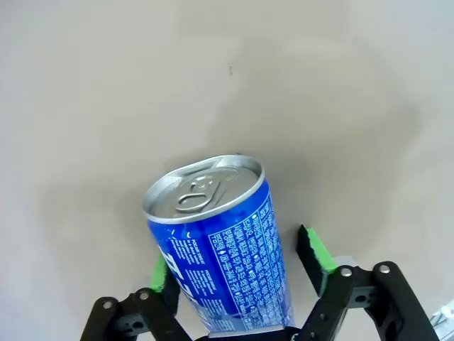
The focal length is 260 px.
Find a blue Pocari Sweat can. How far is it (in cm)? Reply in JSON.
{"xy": [210, 212], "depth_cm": 8.2}
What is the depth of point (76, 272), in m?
0.156
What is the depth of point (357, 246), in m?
0.146
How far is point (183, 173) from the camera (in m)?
0.120
